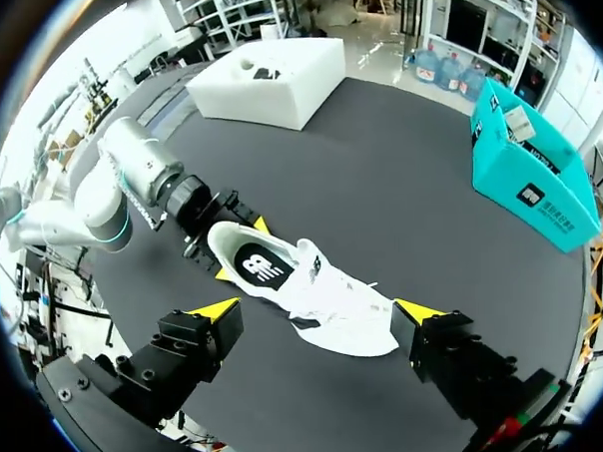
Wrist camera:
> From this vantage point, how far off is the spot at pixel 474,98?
The spot at pixel 474,98 sits about 139.8 centimeters away.
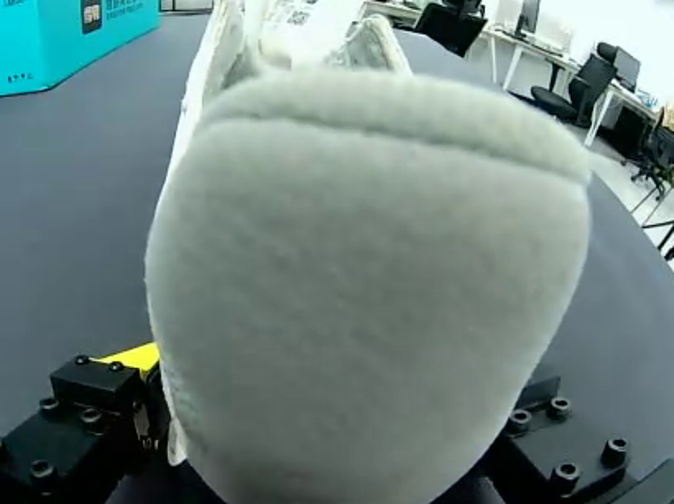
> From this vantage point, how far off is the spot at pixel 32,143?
The spot at pixel 32,143 sits about 20.2 centimeters away.
